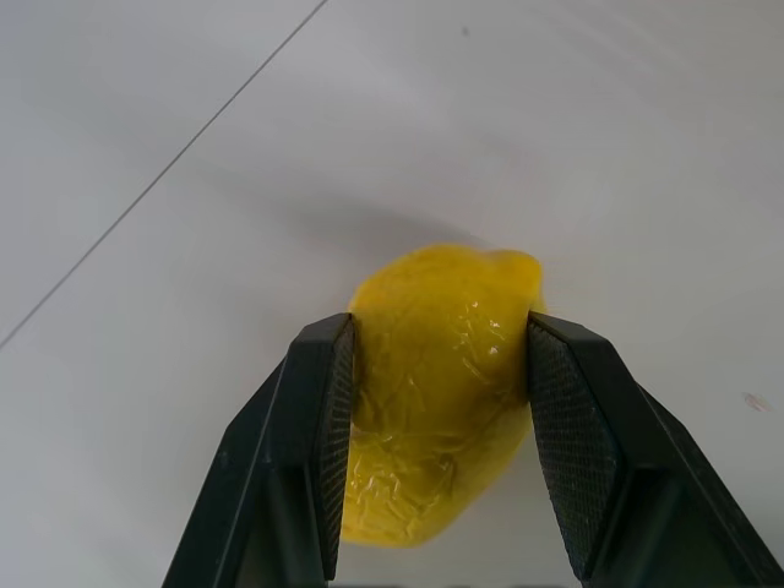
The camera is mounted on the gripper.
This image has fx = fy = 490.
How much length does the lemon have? Approximately 57 mm.
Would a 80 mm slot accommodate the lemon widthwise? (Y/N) Y
